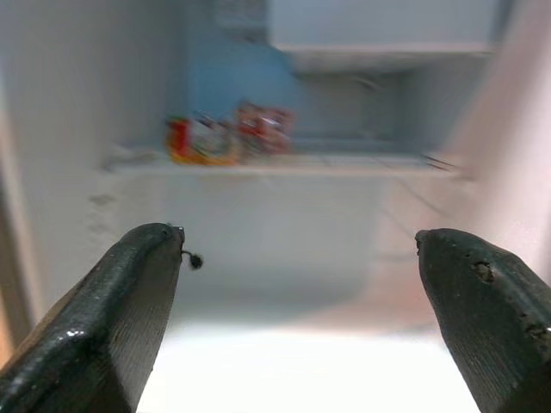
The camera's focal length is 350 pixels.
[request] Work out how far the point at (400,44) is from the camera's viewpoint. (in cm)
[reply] approximately 28.3 centimetres
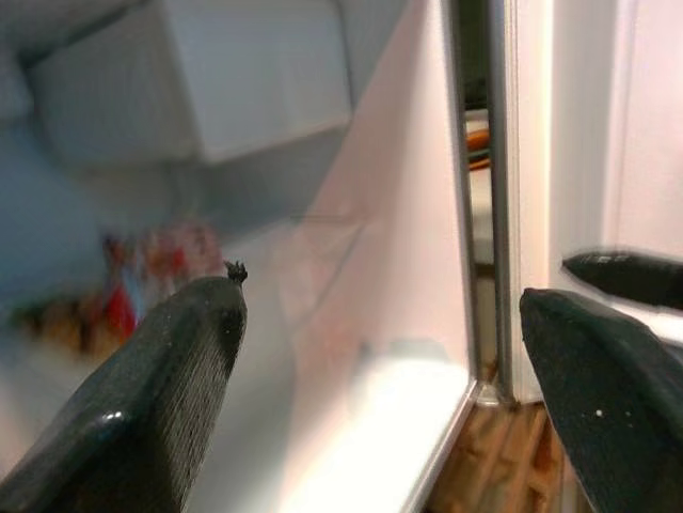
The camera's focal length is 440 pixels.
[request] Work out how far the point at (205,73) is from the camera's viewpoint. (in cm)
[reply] approximately 27.6 centimetres
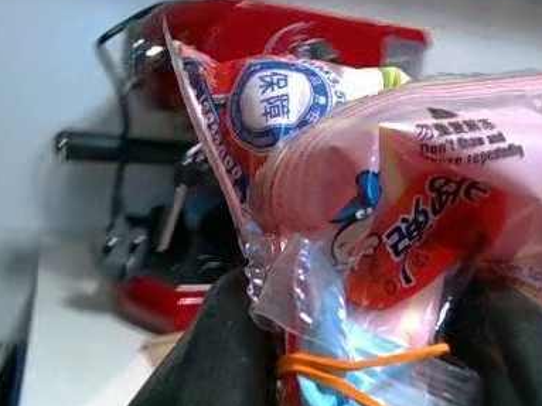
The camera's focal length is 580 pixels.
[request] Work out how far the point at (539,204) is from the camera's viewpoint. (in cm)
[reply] approximately 7.0 centimetres
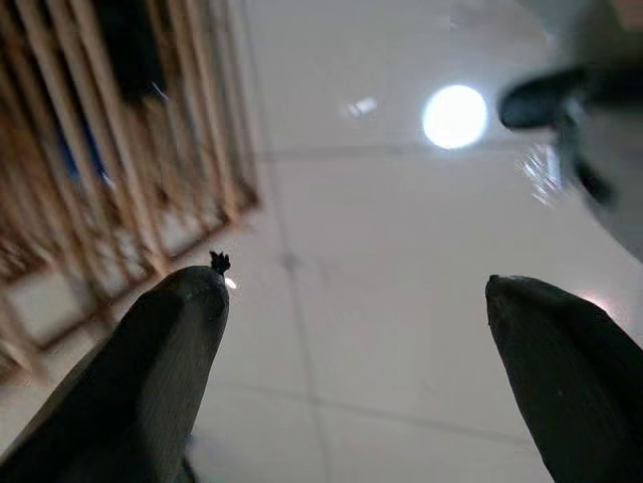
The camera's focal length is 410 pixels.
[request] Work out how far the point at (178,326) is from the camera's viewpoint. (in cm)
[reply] approximately 7.0 centimetres
